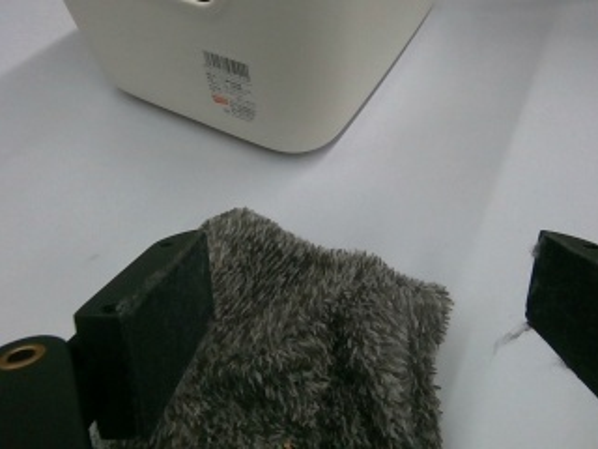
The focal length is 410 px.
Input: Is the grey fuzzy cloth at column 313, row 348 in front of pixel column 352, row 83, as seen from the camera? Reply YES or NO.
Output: YES
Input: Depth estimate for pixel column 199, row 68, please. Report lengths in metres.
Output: 0.210 metres
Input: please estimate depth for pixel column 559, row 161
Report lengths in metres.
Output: 0.234 metres
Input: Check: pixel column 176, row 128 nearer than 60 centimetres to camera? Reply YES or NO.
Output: YES
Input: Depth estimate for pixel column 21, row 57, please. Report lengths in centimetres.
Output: 30.9 centimetres
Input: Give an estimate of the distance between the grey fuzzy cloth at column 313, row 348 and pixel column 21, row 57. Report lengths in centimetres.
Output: 31.1 centimetres
